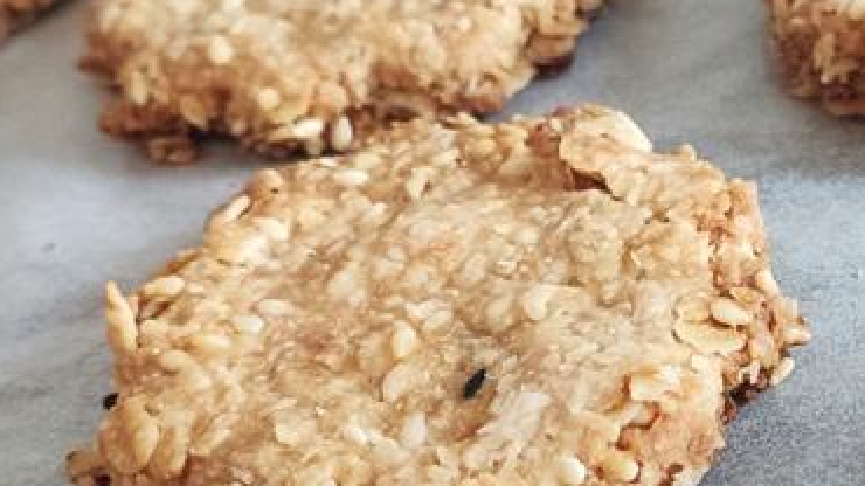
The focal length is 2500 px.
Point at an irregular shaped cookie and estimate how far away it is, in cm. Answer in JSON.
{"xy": [440, 368], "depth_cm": 22.6}
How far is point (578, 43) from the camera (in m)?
0.280
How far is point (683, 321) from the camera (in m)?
0.225
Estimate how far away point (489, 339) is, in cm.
22.8
